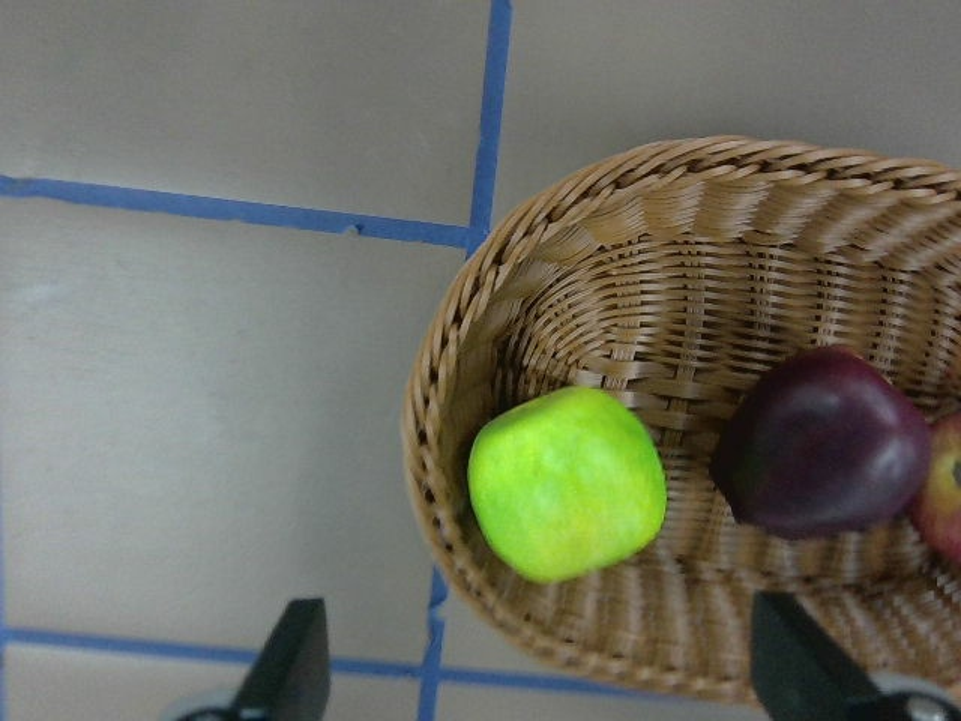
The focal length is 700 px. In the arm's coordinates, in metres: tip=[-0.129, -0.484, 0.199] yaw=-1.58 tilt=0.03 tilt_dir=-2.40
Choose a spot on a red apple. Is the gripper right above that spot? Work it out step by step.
Red apple: at (936, 509)
Spot straight below the gripper: (507, 461)
Offset right in the picture ≈ 0.187 m
Offset up in the picture ≈ -0.029 m
Picture right, in the arm's axes = (cos(yaw), sin(yaw)) = (cos(-1.58), sin(-1.58)) = (-0.009, -1.000)
Picture up, in the arm's axes = (-sin(yaw), cos(yaw)) = (1.000, -0.009)
Move = offset right × picture right + offset up × picture up = 0.187 × (-0.009, -1.000) + (-0.029) × (1.000, -0.009) = (-0.031, -0.187) m
New position = tip + move = (-0.129, -0.484) + (-0.031, -0.187) = (-0.160, -0.671) m
Length of the move = √((-0.031)² + (-0.187)²) = 0.190 m
Lined up (within 0.02 m)? 0.190 ≥ 0.02, so no
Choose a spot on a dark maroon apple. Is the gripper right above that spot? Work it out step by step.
Dark maroon apple: at (822, 454)
Spot straight below the gripper: (507, 461)
Offset right in the picture ≈ 0.129 m
Offset up in the picture ≈ 0.000 m
Picture right, in the arm's axes = (cos(yaw), sin(yaw)) = (cos(-1.58), sin(-1.58)) = (-0.009, -1.000)
Picture up, in the arm's axes = (-sin(yaw), cos(yaw)) = (1.000, -0.009)
Move = offset right × picture right + offset up × picture up = 0.129 × (-0.009, -1.000) + 0.000 × (1.000, -0.009) = (-0.001, -0.129) m
New position = tip + move = (-0.129, -0.484) + (-0.001, -0.129) = (-0.130, -0.613) m
Length of the move = √((-0.001)² + (-0.129)²) = 0.129 m
Lined up (within 0.02 m)? 0.129 ≥ 0.02, so no
